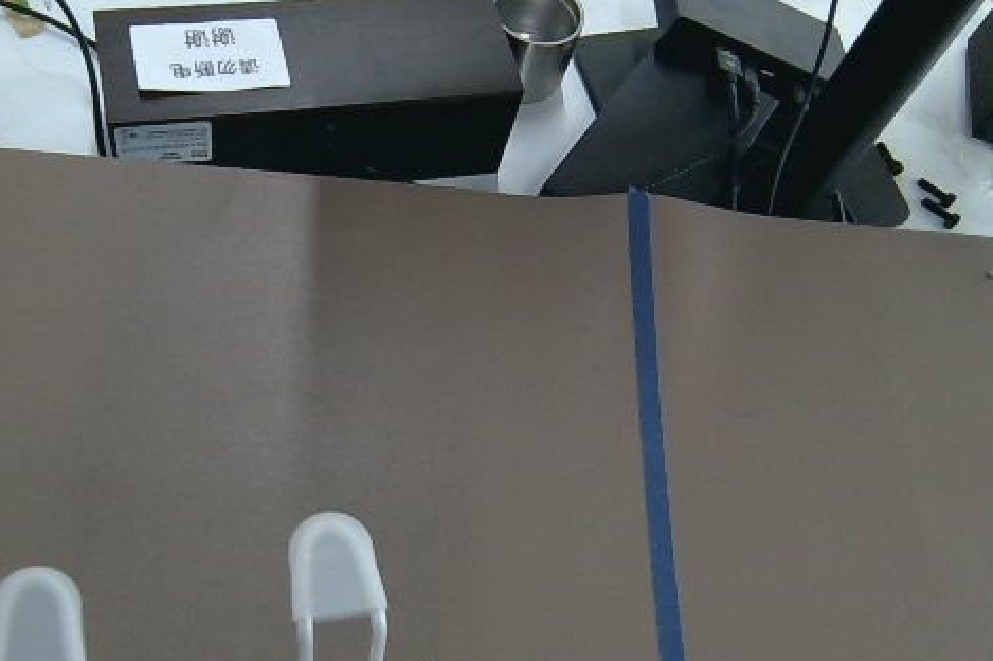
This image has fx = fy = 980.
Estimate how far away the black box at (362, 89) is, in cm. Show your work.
Physical span ≈ 22.1 cm
Endpoints: (107, 104), (517, 80)
Apparent span = √((517 - 107)² + (104 - 80)²) = 411 px
Distance = focal length · physical span / apparent span = 980 · 22.1 / 411 = 52.7 cm
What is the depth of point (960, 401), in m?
0.44
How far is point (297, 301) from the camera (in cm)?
42.6
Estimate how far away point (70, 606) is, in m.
0.21
